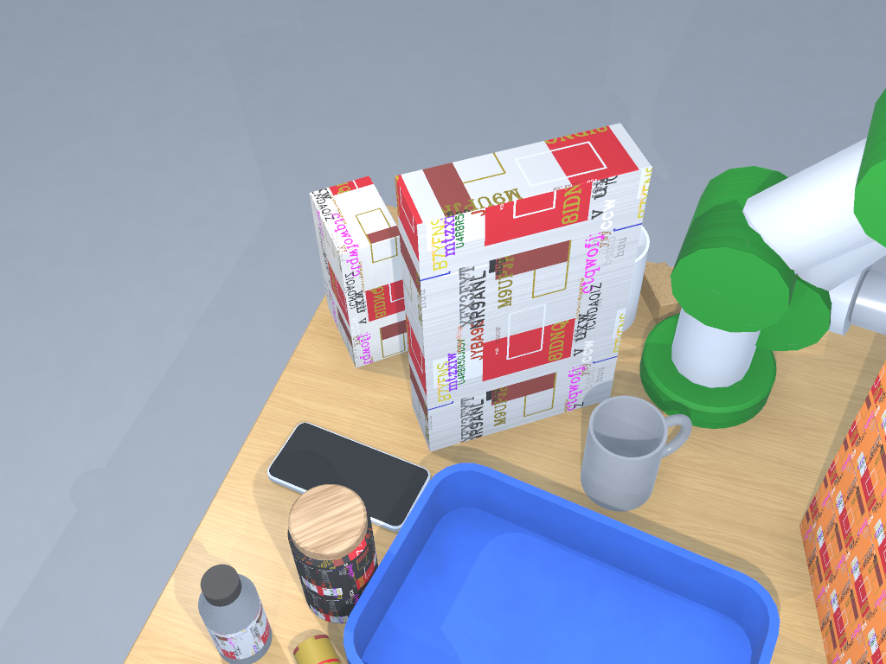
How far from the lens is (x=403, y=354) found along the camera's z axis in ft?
3.478

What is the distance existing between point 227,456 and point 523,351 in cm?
97.9

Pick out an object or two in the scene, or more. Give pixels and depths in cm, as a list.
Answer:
- box (518,280): 82.7 cm

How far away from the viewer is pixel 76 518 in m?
1.673

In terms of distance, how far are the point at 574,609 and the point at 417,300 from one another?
307 millimetres

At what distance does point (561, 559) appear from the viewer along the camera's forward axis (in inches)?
35.38

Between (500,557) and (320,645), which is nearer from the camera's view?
(320,645)

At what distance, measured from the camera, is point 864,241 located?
2.589 feet

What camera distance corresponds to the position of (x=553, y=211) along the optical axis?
778mm

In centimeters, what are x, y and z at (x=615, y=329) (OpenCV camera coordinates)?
(16.2, -0.2, 92.6)

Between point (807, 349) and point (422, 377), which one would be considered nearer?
point (422, 377)

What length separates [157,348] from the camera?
1.908 metres

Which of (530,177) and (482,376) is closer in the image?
(530,177)

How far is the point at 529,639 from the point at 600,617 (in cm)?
6.5

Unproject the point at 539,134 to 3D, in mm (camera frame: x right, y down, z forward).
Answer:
(225, -462, 2301)

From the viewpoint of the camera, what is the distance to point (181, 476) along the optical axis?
1.721m

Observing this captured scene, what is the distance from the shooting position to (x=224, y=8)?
267.2 centimetres

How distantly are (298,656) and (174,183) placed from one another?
1596 millimetres
